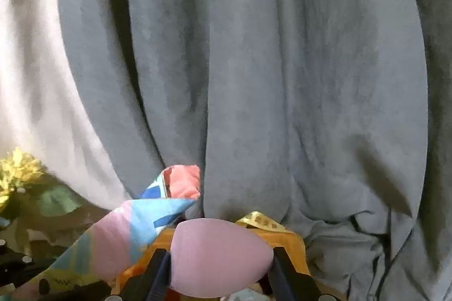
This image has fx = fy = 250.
Tell me if the pink egg-shaped sponge would slide into a 6 centimeters opening without touching the sides. Reply YES or NO. Answer: YES.
Depth of the pink egg-shaped sponge from the viewer, in cm? A rough figure will do. Answer: 9 centimeters.
